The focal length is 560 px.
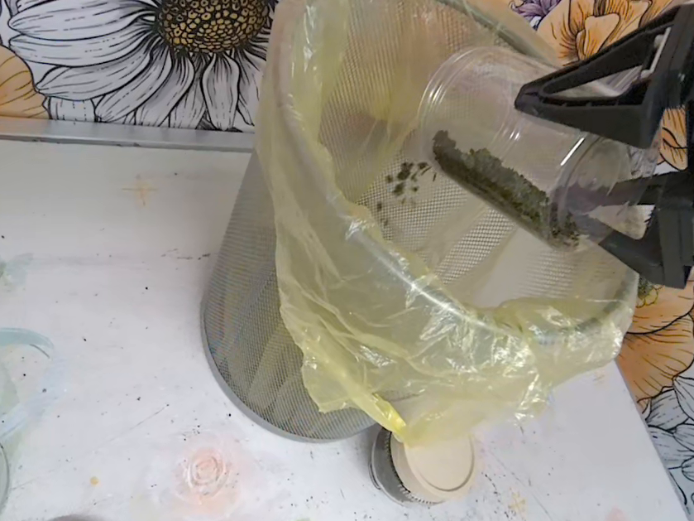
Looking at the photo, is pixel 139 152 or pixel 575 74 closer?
pixel 575 74

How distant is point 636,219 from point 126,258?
41.1cm

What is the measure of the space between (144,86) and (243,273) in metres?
0.272

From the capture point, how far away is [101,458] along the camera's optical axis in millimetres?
415

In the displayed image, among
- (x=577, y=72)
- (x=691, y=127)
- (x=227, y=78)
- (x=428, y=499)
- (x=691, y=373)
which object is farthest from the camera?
(x=691, y=373)

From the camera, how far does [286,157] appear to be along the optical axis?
293 mm

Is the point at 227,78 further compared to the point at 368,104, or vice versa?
the point at 227,78

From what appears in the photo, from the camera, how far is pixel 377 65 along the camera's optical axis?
402mm

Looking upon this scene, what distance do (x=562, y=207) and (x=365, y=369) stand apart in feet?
0.464

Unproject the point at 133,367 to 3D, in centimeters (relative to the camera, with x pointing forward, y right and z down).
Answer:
(46.1, -18.3, 8.6)

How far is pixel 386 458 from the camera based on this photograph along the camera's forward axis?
487mm

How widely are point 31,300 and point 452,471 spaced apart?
384mm

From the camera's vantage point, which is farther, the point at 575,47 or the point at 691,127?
the point at 575,47

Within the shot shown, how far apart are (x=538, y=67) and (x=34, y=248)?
42.6 cm

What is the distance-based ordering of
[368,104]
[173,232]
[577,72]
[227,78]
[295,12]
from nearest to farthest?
1. [577,72]
2. [295,12]
3. [368,104]
4. [173,232]
5. [227,78]

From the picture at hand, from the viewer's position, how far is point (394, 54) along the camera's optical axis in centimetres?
40.3

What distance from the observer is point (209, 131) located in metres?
0.636

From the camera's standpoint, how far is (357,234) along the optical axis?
0.264 m

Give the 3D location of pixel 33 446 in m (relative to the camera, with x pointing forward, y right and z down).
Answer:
(0.398, -0.236, 0.131)

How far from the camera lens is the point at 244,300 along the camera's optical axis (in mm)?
415

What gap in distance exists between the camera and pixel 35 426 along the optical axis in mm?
405

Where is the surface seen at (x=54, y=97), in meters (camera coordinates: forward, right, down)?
(0.543, -0.286, -0.146)

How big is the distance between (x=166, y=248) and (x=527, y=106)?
1.162 feet
